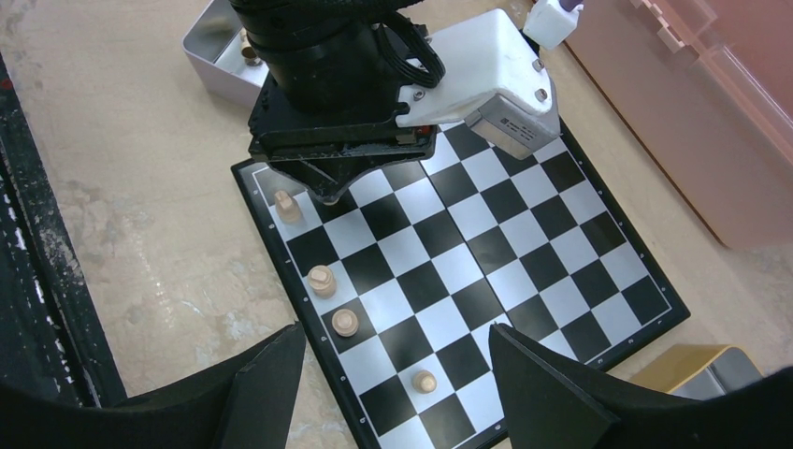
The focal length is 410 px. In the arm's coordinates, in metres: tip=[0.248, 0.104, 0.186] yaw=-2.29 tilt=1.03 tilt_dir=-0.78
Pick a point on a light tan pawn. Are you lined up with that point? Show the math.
Light tan pawn: at (287, 208)
Where the gripper would land if lowered vertically: (374, 341)
Offset right in the image ≈ -0.065 m
Offset up in the image ≈ 0.089 m
Image right, in the arm's axes = (cos(yaw), sin(yaw)) = (cos(-2.29), sin(-2.29)) = (-0.659, -0.752)
Image up, in the arm's axes = (-sin(yaw), cos(yaw)) = (0.752, -0.659)
Move = offset right × image right + offset up × image up = -0.065 × (-0.659, -0.752) + 0.089 × (0.752, -0.659) = (0.110, -0.010) m
Goal = tip + move = (0.248, 0.104) + (0.110, -0.010) = (0.358, 0.094) m
Distance to move = √(0.110² + (-0.010)²) = 0.110 m
Lined up (within 0.02 m)? 0.110 ≥ 0.02, so no
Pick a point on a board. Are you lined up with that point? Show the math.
Board: at (471, 238)
Where the gripper would land if lowered vertically: (374, 341)
Offset right in the image ≈ 0.078 m
Offset up in the image ≈ 0.080 m
Image right, in the arm's axes = (cos(yaw), sin(yaw)) = (cos(-2.29), sin(-2.29)) = (-0.659, -0.752)
Image up, in the arm's axes = (-sin(yaw), cos(yaw)) = (0.752, -0.659)
Move = offset right × image right + offset up × image up = 0.078 × (-0.659, -0.752) + 0.080 × (0.752, -0.659) = (0.009, -0.111) m
Goal = tip + move = (0.248, 0.104) + (0.009, -0.111) = (0.257, -0.007) m
Distance to move = √(0.009² + (-0.111)²) = 0.111 m
Lined up (within 0.02 m)? 0.111 ≥ 0.02, so no
